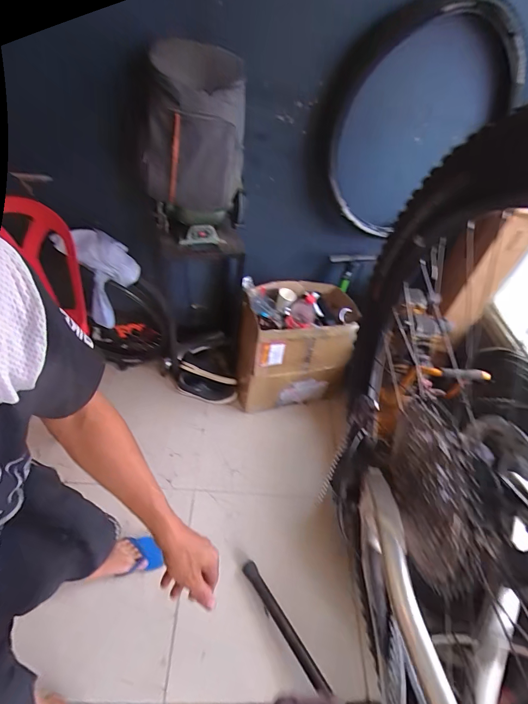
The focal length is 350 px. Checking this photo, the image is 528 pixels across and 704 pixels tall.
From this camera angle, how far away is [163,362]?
165.1 cm

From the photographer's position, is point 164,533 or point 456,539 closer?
point 456,539

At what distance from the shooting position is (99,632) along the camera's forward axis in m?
1.064

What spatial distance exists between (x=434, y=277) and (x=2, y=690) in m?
0.883

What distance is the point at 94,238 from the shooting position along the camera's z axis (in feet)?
4.248

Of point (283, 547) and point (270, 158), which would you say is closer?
point (270, 158)

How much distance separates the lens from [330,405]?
162.7 cm

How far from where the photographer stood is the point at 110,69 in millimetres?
1059

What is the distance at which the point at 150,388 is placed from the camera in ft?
5.240

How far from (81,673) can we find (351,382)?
4.649 ft

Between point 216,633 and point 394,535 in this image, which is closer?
point 394,535

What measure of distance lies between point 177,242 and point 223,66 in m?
0.509

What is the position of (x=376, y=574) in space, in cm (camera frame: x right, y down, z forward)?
(12.6, 25.0, 39.5)

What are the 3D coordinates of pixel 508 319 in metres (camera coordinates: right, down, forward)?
(1.015, -0.135, 1.465)

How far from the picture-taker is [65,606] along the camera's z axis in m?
1.091

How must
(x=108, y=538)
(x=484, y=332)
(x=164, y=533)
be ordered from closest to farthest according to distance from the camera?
(x=164, y=533)
(x=108, y=538)
(x=484, y=332)

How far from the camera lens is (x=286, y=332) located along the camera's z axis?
1.294m

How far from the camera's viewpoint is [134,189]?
4.489 feet

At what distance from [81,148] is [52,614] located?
1.634 metres

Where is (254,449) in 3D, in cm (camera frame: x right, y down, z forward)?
(-4.1, 41.4, 150.2)

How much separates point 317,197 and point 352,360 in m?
0.769

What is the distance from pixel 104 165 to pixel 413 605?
64.00 inches

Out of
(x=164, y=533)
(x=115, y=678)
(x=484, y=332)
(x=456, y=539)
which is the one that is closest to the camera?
(x=456, y=539)
